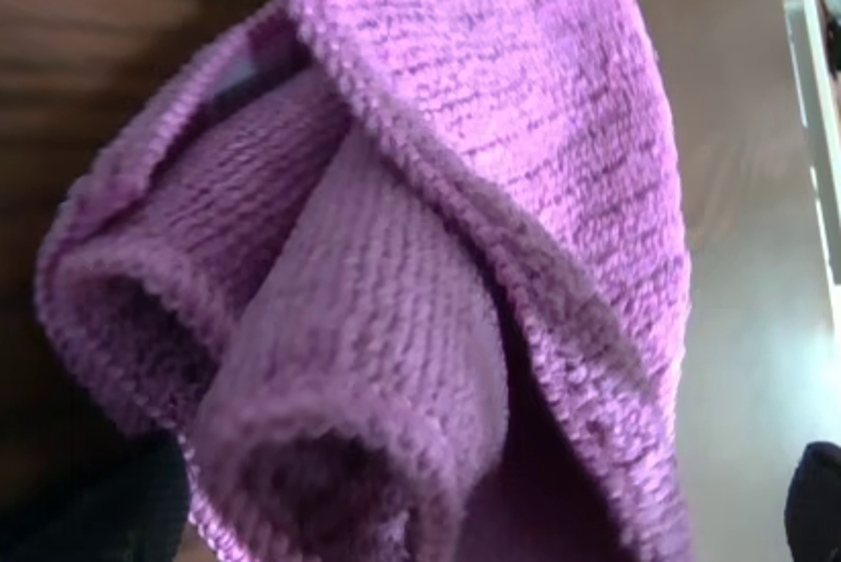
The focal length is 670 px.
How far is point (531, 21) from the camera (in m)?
0.129
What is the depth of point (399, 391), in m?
0.063
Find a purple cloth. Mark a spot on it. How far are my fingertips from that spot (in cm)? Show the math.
Where the fingertips would meet: pixel (474, 471), depth ≈ 9.5 cm
Purple cloth: pixel (364, 276), depth ≈ 7.1 cm
Ahead = object depth - fingertip depth = 7.1 - 9.5 = -2.4 cm
Right of the fingertips ≈ -1.2 cm
Down from the fingertips ≈ -2.9 cm
Total distance = √(ahead² + right² + down²) = √((-2.4)² + (-1.2)² + (-2.9)²) = 4.0 cm
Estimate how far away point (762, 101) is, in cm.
57.5
